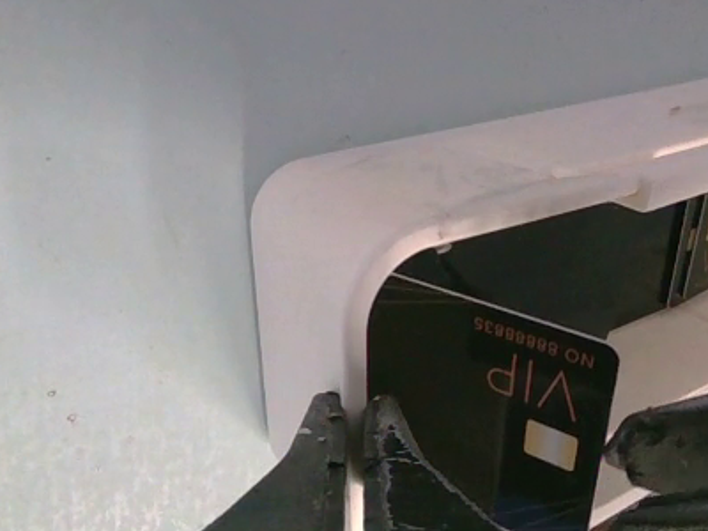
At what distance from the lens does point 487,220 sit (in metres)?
0.126

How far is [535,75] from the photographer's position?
0.681ft

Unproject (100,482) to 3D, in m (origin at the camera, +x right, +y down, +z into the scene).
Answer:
(-0.061, 0.052, 0.181)

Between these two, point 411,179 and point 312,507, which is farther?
point 411,179

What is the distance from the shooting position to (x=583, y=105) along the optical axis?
21.7cm

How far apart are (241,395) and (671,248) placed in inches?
6.23

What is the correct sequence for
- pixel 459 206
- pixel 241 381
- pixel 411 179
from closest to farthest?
pixel 459 206 → pixel 411 179 → pixel 241 381

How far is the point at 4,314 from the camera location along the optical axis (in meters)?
0.154

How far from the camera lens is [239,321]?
18.5cm

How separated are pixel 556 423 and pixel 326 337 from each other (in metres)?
0.045

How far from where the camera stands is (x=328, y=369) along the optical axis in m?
0.134

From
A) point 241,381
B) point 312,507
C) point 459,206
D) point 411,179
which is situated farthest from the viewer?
point 241,381

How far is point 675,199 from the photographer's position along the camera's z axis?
0.486ft

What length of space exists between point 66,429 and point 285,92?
0.294 ft

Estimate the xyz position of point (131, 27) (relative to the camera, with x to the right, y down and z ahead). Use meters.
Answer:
(-0.042, -0.045, 0.147)

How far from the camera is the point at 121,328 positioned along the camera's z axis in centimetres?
16.9

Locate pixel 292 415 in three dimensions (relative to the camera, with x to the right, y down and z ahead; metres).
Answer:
(-0.013, 0.033, 0.166)

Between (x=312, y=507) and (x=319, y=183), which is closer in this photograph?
(x=312, y=507)

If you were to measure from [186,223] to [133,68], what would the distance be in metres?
0.035

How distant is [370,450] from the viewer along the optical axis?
0.375 ft

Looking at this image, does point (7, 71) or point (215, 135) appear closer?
point (7, 71)

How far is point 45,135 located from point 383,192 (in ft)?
0.211
